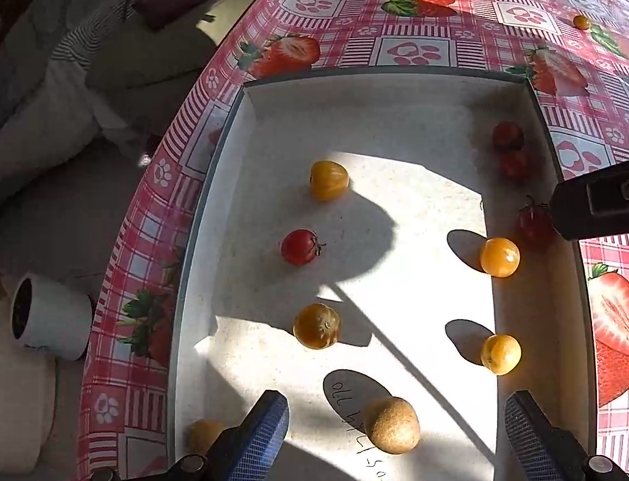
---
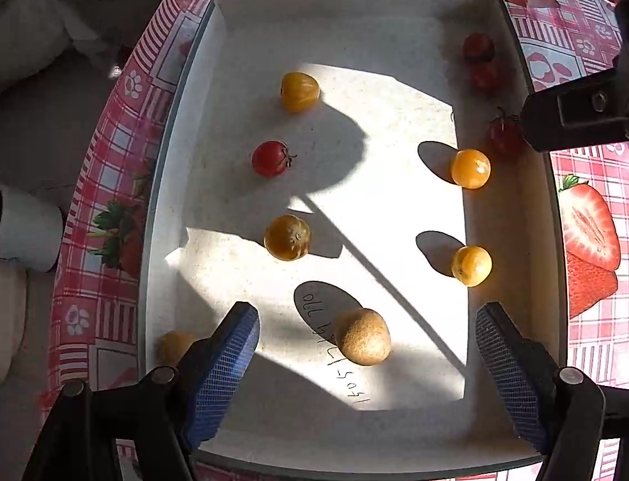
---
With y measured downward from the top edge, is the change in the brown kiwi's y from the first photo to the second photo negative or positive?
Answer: negative
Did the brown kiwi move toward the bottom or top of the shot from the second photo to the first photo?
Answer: bottom
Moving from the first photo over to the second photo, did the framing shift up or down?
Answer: down
